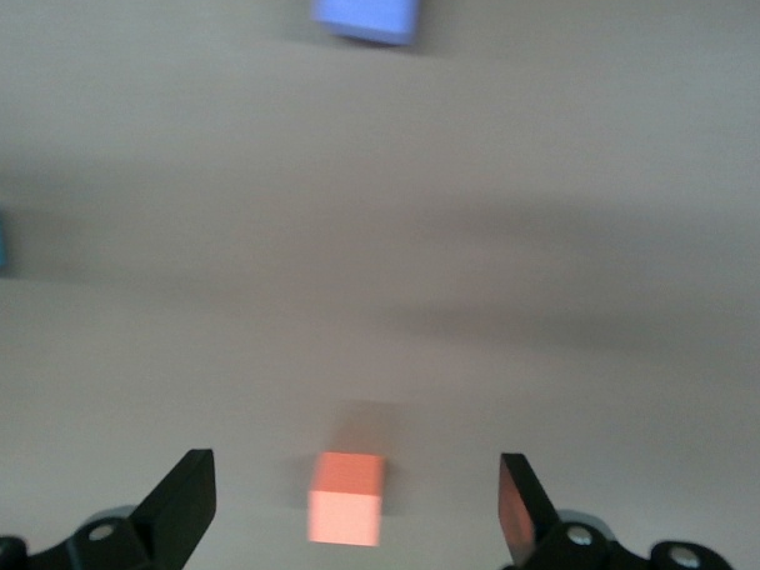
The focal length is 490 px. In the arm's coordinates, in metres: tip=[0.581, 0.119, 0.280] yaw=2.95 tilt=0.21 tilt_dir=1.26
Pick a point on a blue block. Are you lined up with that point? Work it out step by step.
Blue block: at (366, 11)
Where the gripper would land: (384, 251)
Gap right in the image ≈ -0.007 m
Gap up in the image ≈ 0.180 m
Image right, in the arm's axes = (cos(yaw), sin(yaw)) = (cos(2.95), sin(2.95)) = (-0.982, 0.190)
Image up, in the arm's axes = (-sin(yaw), cos(yaw)) = (-0.190, -0.982)
Move = gap right × image right + gap up × image up = -0.007 × (-0.982, 0.190) + 0.180 × (-0.190, -0.982) = (-0.027, -0.178) m
Goal = tip + move = (0.581, 0.119) + (-0.027, -0.178) = (0.554, -0.059) m
Length of the move = √((-0.027)² + (-0.178)²) = 0.180 m
Lined up (within 0.02 m)? 0.180 ≥ 0.02, so no
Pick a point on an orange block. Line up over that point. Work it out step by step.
Orange block: at (346, 483)
Where the gripper would land: (384, 251)
Gap right in the image ≈ -0.040 m
Gap up in the image ≈ -0.223 m
Image right, in the arm's axes = (cos(yaw), sin(yaw)) = (cos(2.95), sin(2.95)) = (-0.982, 0.190)
Image up, in the arm's axes = (-sin(yaw), cos(yaw)) = (-0.190, -0.982)
Move = gap right × image right + gap up × image up = -0.040 × (-0.982, 0.190) + (-0.223) × (-0.190, -0.982) = (0.082, 0.211) m
Goal = tip + move = (0.581, 0.119) + (0.082, 0.211) = (0.663, 0.330) m
Length of the move = √(0.082² + 0.211²) = 0.226 m
Lined up to begin with (within 0.02 m)? 0.226 ≥ 0.02, so no
